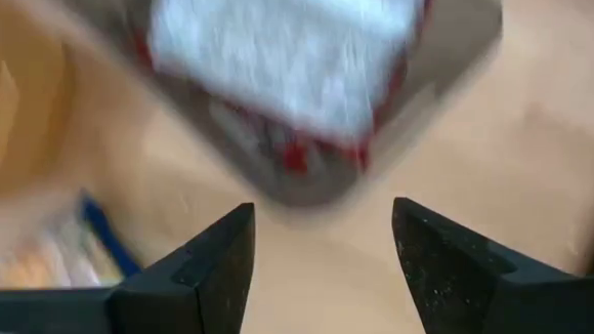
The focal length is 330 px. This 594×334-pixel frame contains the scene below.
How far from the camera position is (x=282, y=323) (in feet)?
0.75

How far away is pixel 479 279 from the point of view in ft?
0.21

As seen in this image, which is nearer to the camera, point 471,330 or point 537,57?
point 471,330

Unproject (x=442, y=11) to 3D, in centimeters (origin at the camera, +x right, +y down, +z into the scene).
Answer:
(9.7, -10.4, 22.1)

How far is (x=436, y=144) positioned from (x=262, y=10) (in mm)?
142

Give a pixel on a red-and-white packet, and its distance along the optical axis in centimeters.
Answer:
[282, 40], 18.4 centimeters

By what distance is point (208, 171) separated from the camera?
0.22 meters

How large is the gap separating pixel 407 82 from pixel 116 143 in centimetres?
20.0

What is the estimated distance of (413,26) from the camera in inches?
7.72

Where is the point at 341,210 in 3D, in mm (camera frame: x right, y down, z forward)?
(30, 29, 227)

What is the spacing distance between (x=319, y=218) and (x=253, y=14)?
13.3cm

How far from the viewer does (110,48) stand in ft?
0.71

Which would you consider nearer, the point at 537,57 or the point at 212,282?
the point at 212,282

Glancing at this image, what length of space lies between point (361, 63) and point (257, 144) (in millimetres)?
84

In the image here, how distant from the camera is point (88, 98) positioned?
0.22 m

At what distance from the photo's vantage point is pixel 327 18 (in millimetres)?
184

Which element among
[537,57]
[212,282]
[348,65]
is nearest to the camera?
[212,282]

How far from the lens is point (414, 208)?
0.316 feet
